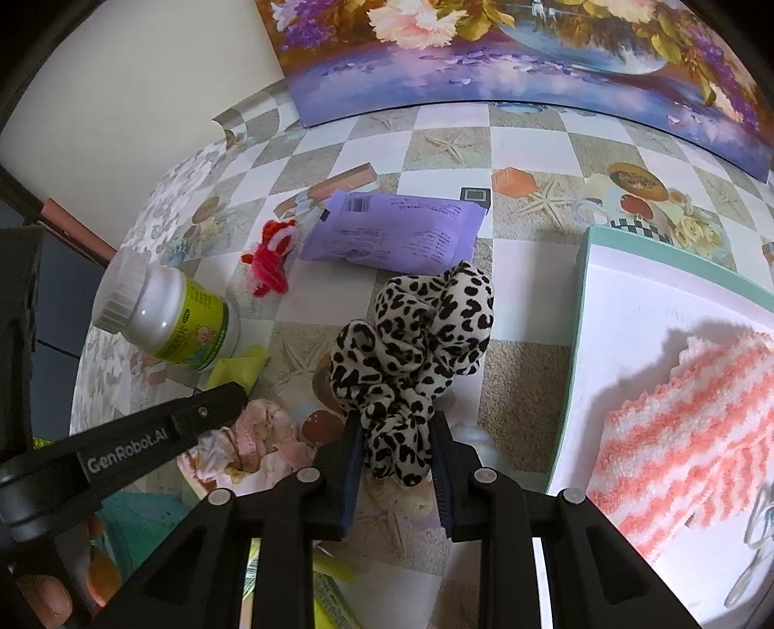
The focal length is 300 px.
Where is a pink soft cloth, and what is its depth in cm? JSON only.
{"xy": [248, 457], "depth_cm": 11.9}
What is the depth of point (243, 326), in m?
0.20
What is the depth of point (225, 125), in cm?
31.6
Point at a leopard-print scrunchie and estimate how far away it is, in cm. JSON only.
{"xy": [391, 370], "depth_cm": 11.5}
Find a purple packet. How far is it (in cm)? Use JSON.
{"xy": [393, 232], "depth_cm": 16.2}
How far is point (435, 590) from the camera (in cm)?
10.9
